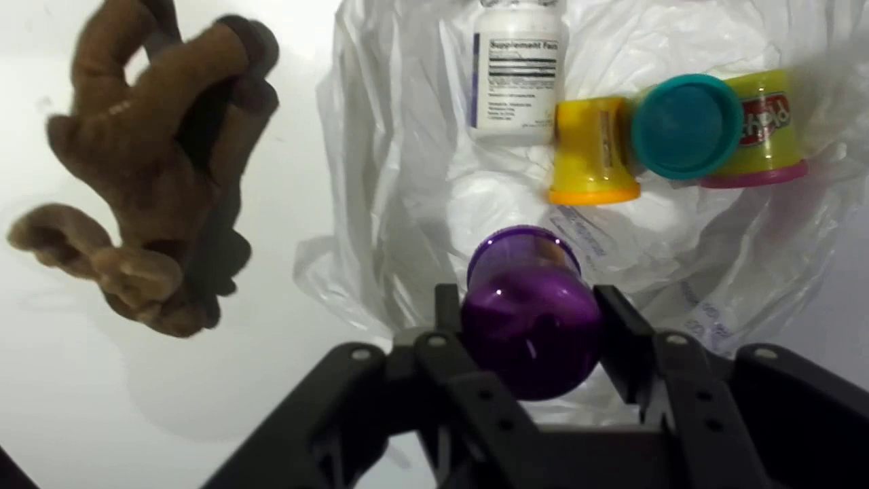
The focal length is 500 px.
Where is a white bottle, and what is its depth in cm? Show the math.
Location: (520, 28)
Edges: (473, 69), (560, 74)
Size in pixels = sqrt((560 - 473)^2 + (74 - 69)^2) = 87 px
Real size: about 4.6 cm
Depth = focal length * real size / size in pixels = 500 * 4.6 / 87 = 26.4 cm
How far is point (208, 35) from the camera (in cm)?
27.4
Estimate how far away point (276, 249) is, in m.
0.36
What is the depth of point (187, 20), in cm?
30.8
